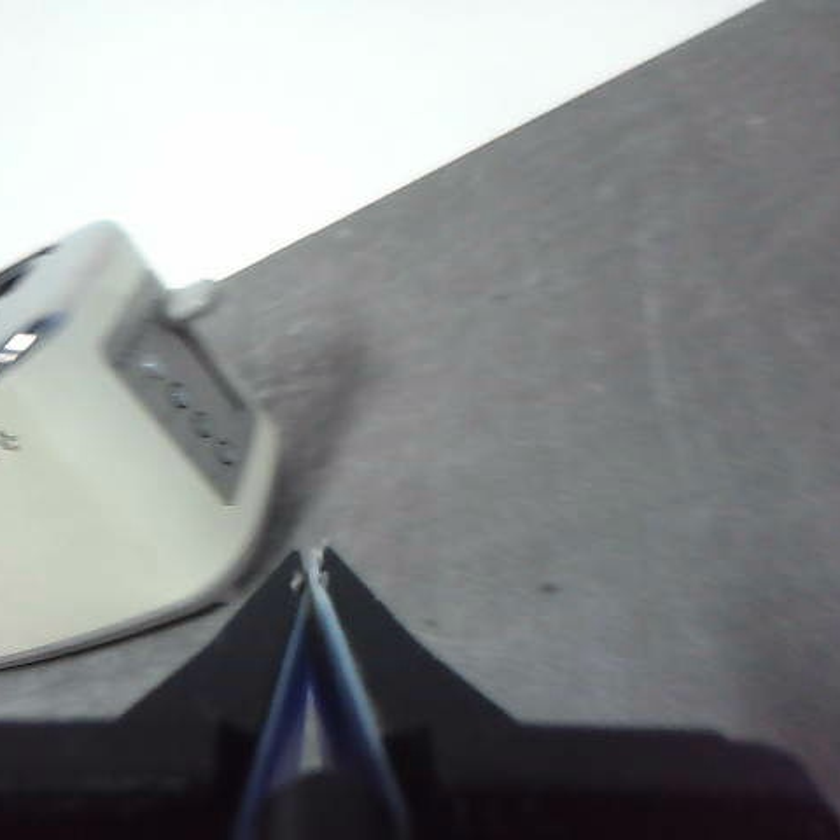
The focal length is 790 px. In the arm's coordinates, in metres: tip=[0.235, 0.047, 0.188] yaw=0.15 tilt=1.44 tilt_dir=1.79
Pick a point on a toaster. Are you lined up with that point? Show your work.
Toaster: pixel (35, 480)
Going straight down, the gripper lands: below the picture
Error right in the picture ≈ -0.166 m
Error up in the picture ≈ 0.206 m
Picture right, in the arm's axes = (cos(yaw), sin(yaw)) = (cos(0.15), sin(0.15)) = (0.989, 0.149)
Picture up, in the arm's axes = (-sin(yaw), cos(yaw)) = (-0.149, 0.989)
Move = error right * picture right + error up * picture up = -0.166 * (0.989, 0.149) + 0.206 * (-0.149, 0.989) = (-0.195, 0.179) m
Target = tip + move = (0.235, 0.047) + (-0.195, 0.179) = (0.040, 0.226) m
Length of the move = sqrt((-0.195)^2 + 0.179^2) = 0.265 m
Lined up (within 0.02 m)? 0.265 >= 0.02, so no
